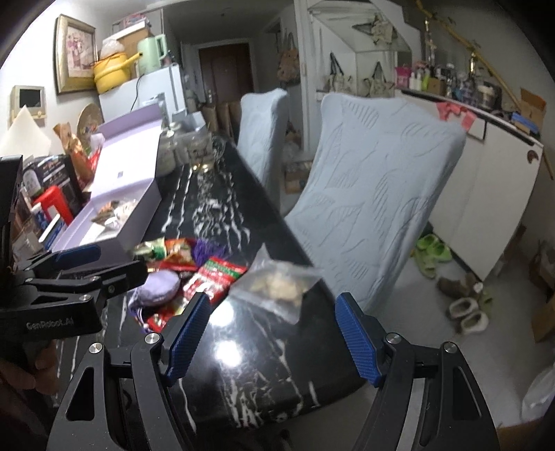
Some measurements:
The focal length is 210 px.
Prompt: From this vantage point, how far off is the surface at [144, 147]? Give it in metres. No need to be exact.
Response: 0.45 metres

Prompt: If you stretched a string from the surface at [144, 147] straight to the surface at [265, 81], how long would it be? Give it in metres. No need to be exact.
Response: 3.34 metres

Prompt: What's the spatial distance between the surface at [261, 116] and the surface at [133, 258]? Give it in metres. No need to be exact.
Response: 0.73 metres

